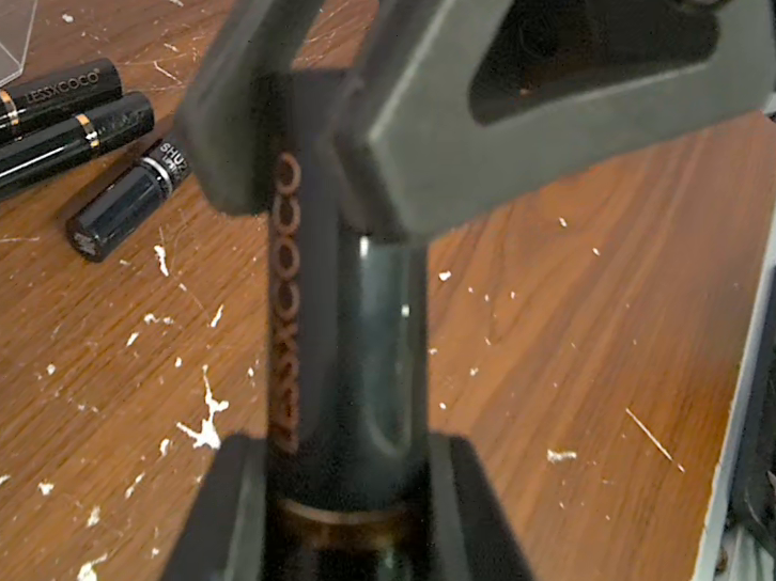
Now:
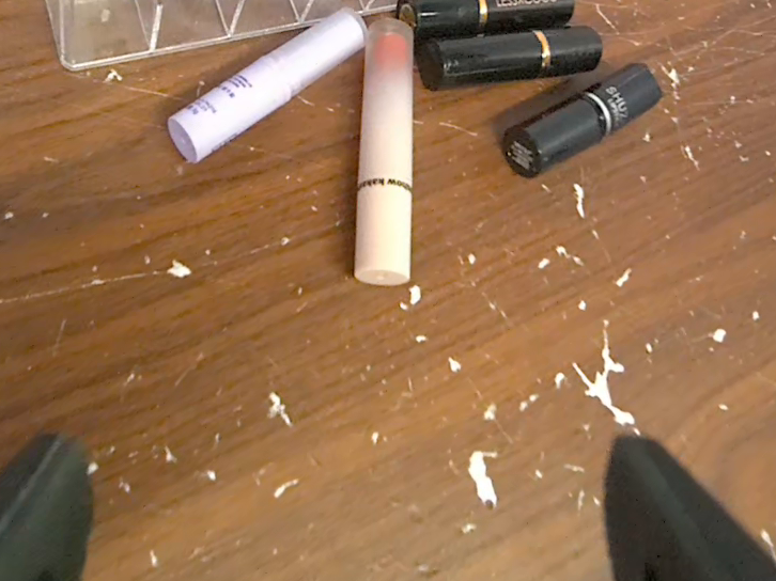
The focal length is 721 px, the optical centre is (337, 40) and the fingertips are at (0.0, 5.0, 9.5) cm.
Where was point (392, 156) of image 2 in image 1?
out of view
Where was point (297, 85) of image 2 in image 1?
out of view
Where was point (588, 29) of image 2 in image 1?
[139, 93]
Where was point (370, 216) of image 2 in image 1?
out of view
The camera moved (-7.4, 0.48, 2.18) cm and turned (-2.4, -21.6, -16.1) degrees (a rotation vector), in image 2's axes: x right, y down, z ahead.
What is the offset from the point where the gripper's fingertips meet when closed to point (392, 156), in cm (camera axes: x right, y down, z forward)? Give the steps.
In image 1: out of view, so can't triangulate
Estimated depth: about 25.4 cm
Right of the camera: about 2.0 cm
Down from the camera: about 3.8 cm
Offset = (right, down, depth) - fingertips = (2.0, 3.8, 25.4) - (0.0, 5.0, 9.5) = (2.0, -1.2, 15.9) cm
Between the fingers? no
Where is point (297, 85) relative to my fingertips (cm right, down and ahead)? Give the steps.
In image 1: out of view, so can't triangulate
Estimated depth: about 26.1 cm
Right of the camera = (x - centre x) * depth / focal length = (297 - 337) * 26.1 / 721 = -1.4 cm
Down from the camera = (y - centre y) * depth / focal length = (85 - 40) * 26.1 / 721 = 1.6 cm
Offset = (right, down, depth) - fingertips = (-1.4, 1.6, 26.1) - (0.0, 5.0, 9.5) = (-1.4, -3.4, 16.6) cm
Between the fingers? no
